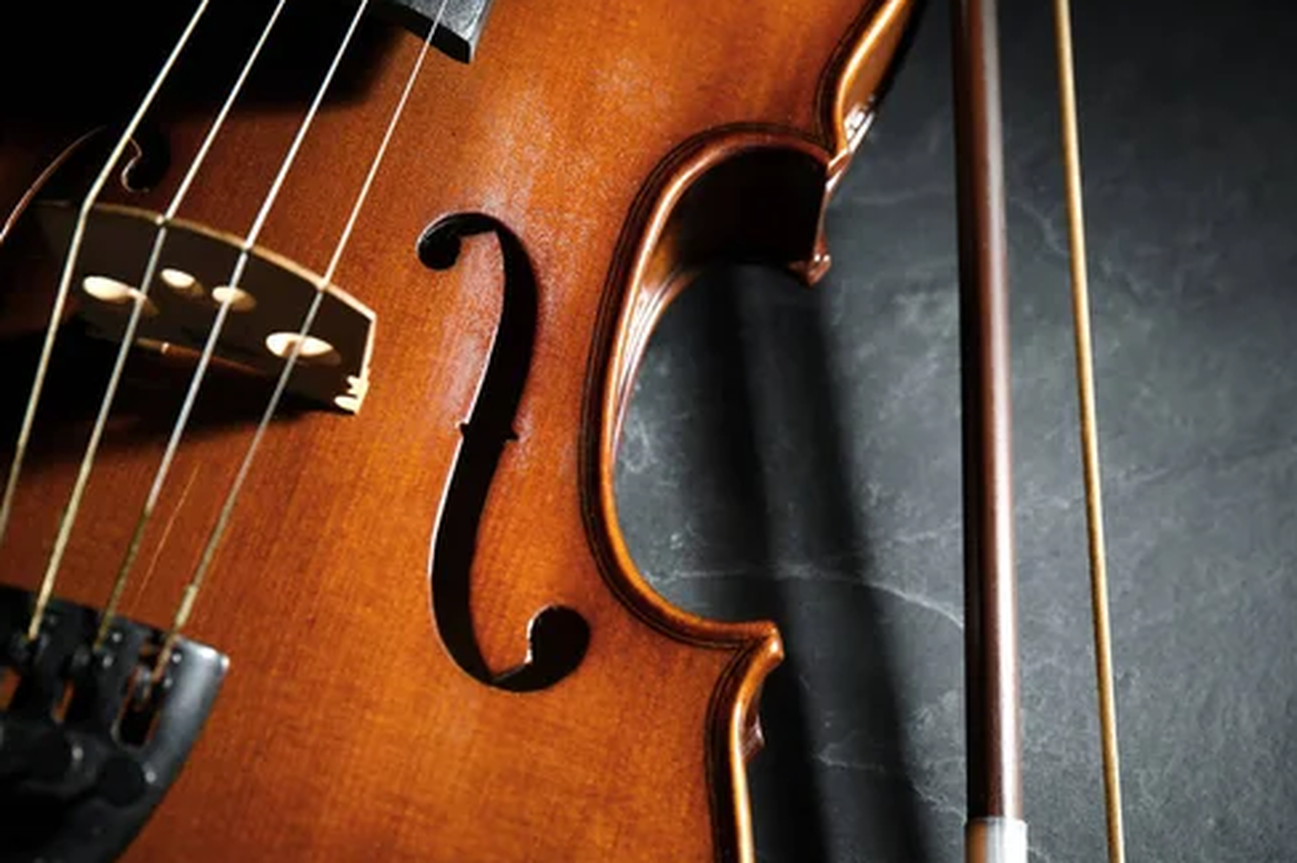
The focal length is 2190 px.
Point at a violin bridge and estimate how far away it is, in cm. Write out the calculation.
Pixel: (209, 291)
Opposite edges: (38, 222), (368, 363)
Size in the image = √((368 − 38)² + (363 − 222)²) = 359 px
Physical size ≈ 4.6 cm
Distance = focal length × physical size ÷ size in the image = 2190 × 4.6 ÷ 359 = 28.1 cm
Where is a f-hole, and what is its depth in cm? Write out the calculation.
Pixel: (478, 475)
Opposite edges: (478, 214), (504, 688)
Size in the image = √((504 − 478)² + (688 − 214)²) = 475 px
Physical size ≈ 6.3 cm
Distance = focal length × physical size ÷ size in the image = 2190 × 6.3 ÷ 475 = 29.0 cm
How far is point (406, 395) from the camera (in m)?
0.291
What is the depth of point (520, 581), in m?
0.281
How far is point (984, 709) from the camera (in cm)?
30.8
